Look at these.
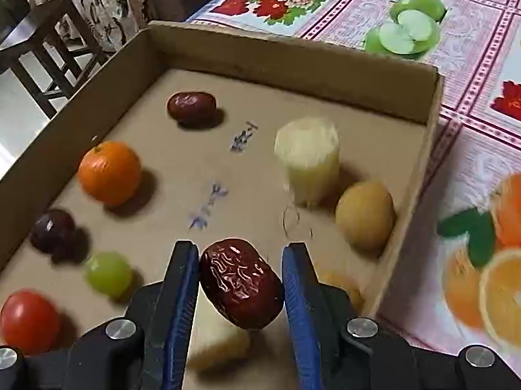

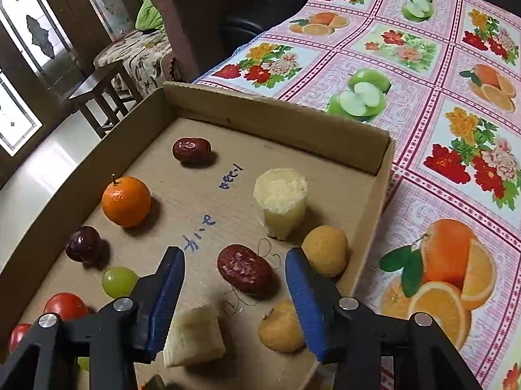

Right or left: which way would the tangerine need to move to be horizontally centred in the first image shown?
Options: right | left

right

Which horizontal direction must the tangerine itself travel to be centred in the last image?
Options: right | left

right

